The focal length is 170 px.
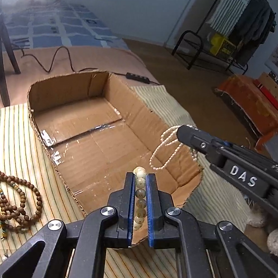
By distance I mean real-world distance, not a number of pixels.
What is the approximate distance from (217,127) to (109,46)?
94.2 centimetres

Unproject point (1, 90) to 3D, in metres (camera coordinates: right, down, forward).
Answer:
(-0.258, -0.088, 0.232)

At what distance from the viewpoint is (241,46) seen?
174.9 centimetres

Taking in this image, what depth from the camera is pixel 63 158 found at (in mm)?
230

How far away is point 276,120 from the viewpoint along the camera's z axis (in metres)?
1.08

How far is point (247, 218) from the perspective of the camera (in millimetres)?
296

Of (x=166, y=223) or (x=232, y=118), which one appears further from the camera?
(x=232, y=118)

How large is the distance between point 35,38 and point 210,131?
1.11m

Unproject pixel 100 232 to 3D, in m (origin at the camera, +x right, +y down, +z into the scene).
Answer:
(-0.017, 0.041, 0.066)

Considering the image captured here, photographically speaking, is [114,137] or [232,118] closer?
[114,137]

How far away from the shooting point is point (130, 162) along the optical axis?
0.27 metres

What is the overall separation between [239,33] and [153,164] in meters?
2.21

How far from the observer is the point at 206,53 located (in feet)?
5.43

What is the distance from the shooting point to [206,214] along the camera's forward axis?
266 mm

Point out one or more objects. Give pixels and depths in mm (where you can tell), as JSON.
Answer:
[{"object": "brown bead necklace", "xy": [4, 203]}, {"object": "striped cloth", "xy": [1, 137], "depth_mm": 204}, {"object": "open cardboard box", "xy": [94, 151], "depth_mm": 258}]

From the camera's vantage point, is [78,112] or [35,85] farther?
[78,112]

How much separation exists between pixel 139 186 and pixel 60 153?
15.9 centimetres

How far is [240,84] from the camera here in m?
1.29
